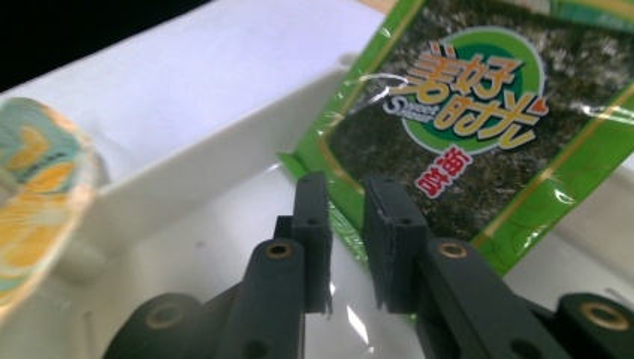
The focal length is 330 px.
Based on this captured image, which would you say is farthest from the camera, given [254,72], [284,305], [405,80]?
[254,72]

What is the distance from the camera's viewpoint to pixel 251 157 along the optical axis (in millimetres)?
169

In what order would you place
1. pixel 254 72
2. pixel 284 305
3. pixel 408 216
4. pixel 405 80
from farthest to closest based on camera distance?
pixel 254 72 > pixel 405 80 > pixel 408 216 > pixel 284 305

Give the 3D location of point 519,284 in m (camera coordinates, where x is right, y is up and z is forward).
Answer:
(0.075, -0.039, 0.119)

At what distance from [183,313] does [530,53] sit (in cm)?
12.8

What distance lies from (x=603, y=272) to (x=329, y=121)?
12.1 centimetres

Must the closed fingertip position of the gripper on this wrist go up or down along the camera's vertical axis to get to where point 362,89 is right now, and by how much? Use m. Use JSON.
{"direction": "up", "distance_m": 0.048}

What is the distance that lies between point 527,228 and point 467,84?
56 mm

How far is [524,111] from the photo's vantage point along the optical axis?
0.353 feet

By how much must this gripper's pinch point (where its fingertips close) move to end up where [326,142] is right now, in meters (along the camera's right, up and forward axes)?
(-0.004, 0.024, 0.042)

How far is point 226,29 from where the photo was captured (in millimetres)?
291

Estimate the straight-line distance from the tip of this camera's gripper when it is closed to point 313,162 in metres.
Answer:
0.047

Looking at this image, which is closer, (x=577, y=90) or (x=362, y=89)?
(x=577, y=90)

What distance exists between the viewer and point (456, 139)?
12.0cm

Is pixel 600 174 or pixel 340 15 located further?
pixel 340 15

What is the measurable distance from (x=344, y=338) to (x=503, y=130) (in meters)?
0.092

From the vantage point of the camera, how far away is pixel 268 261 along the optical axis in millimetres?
66

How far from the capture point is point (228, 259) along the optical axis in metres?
0.146

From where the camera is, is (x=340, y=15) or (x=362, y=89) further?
(x=340, y=15)

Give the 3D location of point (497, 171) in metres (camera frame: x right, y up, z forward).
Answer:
(0.060, 0.003, 0.108)

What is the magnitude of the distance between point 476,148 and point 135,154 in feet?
0.615

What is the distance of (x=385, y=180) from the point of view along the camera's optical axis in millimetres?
94

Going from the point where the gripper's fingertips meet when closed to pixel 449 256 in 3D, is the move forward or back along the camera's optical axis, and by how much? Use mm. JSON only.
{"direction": "back", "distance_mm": 46}

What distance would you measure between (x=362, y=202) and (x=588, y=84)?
0.269 ft

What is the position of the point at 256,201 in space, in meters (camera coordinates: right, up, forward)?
(-0.030, -0.011, 0.164)

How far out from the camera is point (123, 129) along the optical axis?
21.7 cm

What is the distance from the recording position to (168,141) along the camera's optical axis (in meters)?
0.202
